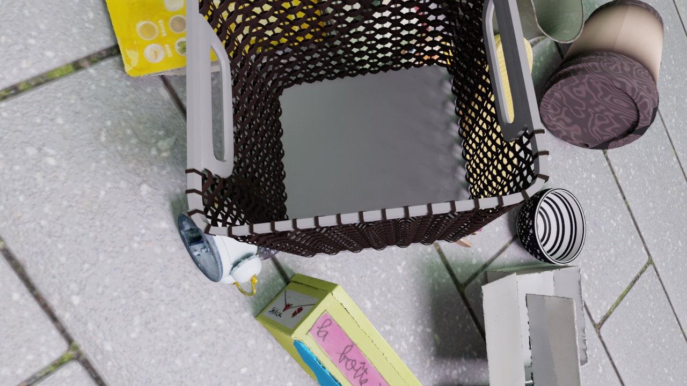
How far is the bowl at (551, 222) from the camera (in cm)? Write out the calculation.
Edges: (551, 188), (551, 263)
Physical size across the view ≈ 12.1 cm
Size in pixels = 263 - 188 = 75 px
Focal length ≈ 490 px
Distance from the camera = focal length · physical size / size in pixels = 490 · 12.1 / 75 = 79.1 cm
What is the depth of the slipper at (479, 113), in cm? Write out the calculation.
Edges: (495, 35), (518, 191)
Physical size across the view ≈ 23.5 cm
Size in pixels = √((518 - 495)² + (191 - 35)²) = 158 px
Distance from the camera = focal length · physical size / size in pixels = 490 · 23.5 / 158 = 72.9 cm
